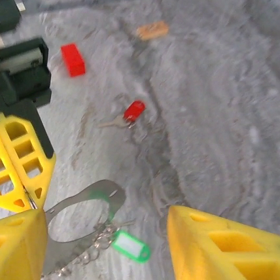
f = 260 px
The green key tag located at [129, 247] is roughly 2.4 centimetres across.
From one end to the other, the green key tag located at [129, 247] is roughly 4.6 centimetres.
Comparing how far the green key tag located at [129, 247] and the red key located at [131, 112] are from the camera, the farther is the red key.
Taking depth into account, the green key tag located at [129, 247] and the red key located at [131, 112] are 20.0 centimetres apart.
